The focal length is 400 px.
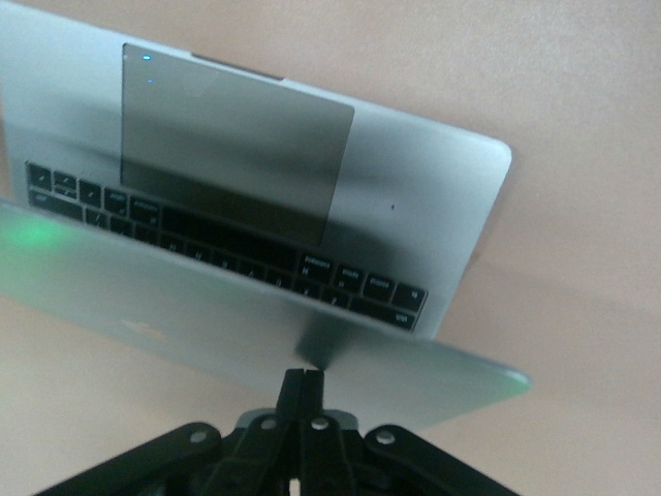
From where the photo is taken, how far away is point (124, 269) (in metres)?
0.144

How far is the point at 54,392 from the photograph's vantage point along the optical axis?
1.162 feet

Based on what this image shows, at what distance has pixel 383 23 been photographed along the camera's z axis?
0.198 metres

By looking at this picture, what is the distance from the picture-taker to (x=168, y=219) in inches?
9.97

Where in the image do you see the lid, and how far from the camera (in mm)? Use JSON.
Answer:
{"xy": [239, 331], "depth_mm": 160}

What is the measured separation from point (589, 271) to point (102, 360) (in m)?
0.358

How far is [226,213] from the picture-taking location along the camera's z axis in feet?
0.798

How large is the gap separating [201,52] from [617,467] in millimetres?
372

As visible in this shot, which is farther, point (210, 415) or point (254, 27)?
point (210, 415)

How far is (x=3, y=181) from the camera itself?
0.275 meters

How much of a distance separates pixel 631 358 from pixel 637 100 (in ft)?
0.486

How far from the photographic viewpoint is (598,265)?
221mm

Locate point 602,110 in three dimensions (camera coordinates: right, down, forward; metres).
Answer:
(0.132, -0.068, 0.194)

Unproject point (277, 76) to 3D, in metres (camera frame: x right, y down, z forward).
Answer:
(-0.030, -0.093, 0.215)

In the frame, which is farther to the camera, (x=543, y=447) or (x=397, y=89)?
(x=543, y=447)

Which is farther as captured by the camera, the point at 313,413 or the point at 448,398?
the point at 448,398

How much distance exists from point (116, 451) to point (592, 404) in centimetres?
39.6

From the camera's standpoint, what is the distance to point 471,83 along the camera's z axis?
20.0 cm
